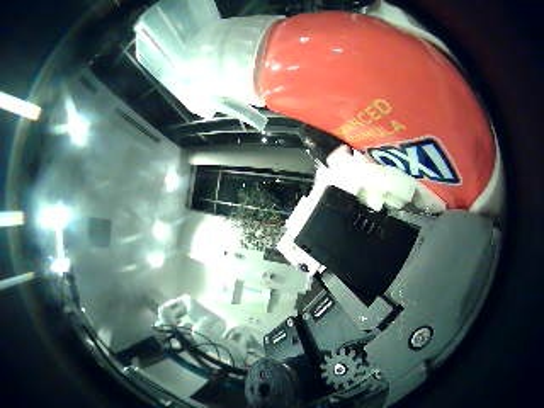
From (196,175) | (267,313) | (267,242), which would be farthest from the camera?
(196,175)

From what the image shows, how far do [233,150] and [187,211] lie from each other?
2754 mm

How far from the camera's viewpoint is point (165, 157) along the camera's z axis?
9.785 feet

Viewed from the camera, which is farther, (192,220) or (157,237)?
(192,220)

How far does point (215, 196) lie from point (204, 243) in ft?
5.279

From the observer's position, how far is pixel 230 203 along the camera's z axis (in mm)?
4124

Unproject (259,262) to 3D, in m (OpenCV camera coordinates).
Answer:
(-0.295, 1.775, 3.522)

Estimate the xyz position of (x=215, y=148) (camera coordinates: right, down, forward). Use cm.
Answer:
(-144.7, -139.6, 315.2)

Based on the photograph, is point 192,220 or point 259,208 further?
point 192,220

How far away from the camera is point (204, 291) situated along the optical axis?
3516 millimetres

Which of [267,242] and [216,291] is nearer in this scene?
[267,242]

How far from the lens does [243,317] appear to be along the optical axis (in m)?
3.279

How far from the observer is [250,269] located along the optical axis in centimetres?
352.3

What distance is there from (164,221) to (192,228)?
0.986 metres

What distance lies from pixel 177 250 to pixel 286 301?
4044mm

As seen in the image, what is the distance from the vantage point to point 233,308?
3.387 meters

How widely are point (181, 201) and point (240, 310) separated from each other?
4.116m

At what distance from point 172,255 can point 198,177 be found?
2904 millimetres

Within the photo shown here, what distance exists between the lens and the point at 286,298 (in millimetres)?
3453

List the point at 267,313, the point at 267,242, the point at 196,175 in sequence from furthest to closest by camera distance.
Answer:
1. the point at 196,175
2. the point at 267,313
3. the point at 267,242

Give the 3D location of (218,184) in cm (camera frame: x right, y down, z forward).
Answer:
(-174.2, -57.1, 423.7)

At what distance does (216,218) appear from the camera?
3.951 m

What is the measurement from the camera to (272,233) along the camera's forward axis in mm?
2558
